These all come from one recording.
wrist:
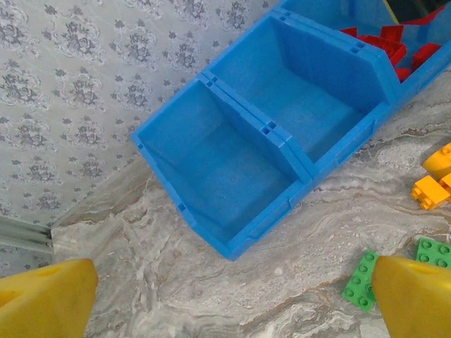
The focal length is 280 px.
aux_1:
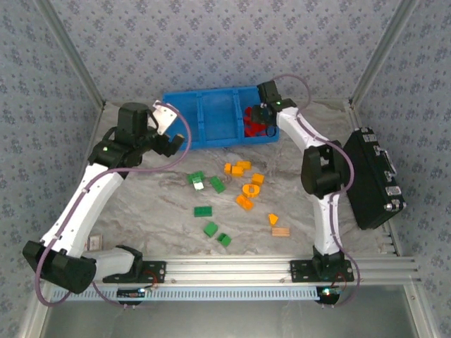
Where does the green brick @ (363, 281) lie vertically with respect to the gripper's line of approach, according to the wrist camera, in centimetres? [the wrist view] down: 18.2 centimetres
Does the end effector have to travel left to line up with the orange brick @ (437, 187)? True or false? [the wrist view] false
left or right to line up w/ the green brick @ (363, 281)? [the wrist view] right
